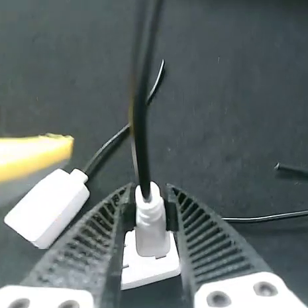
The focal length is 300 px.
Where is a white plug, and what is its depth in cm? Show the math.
Position in the image: (149, 232)
Edges: (136, 219), (166, 219)
Size in the image = 166 - 136 = 30 px
Actual size ≈ 1.2 cm
Depth = focal length × actual size / size in the image = 300 × 1.2 / 30 = 12.0 cm
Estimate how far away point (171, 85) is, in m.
0.270
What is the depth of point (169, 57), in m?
0.291
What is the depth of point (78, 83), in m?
0.282
